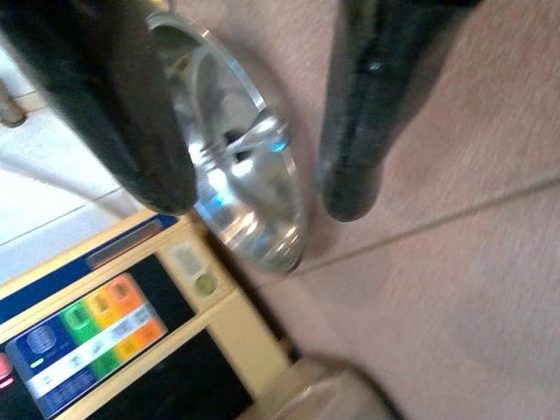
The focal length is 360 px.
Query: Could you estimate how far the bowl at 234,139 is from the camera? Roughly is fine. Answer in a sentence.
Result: From the viewpoint of this photo, the bowl at 234,139 is 24 cm away.
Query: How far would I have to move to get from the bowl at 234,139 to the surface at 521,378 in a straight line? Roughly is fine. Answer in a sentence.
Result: The Euclidean distance from the bowl at 234,139 to the surface at 521,378 measures 20 cm.
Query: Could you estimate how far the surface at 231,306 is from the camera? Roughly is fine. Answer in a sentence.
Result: The distance between the lens and the surface at 231,306 is 33 cm.
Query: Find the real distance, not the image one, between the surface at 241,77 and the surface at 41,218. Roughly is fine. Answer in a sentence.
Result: Taking depth into account, the surface at 241,77 and the surface at 41,218 are 43 cm apart.
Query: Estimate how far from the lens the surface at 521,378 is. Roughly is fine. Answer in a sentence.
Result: Relative to the camera, the surface at 521,378 sits at a depth of 15 cm.
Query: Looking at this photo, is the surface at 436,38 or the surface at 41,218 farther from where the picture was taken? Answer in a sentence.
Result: Looking at the surface at 436,38 and the surface at 41,218, the one further back is the surface at 41,218.
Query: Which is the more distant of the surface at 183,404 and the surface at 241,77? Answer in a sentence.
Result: Between the surface at 183,404 and the surface at 241,77, the one lying at greater depth is the surface at 183,404.
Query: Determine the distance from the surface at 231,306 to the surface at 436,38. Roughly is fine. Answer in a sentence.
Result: The real-world distance between the surface at 231,306 and the surface at 436,38 is approximately 31 cm.
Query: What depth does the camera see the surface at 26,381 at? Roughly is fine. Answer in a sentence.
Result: From the viewpoint of this photo, the surface at 26,381 is 27 cm away.
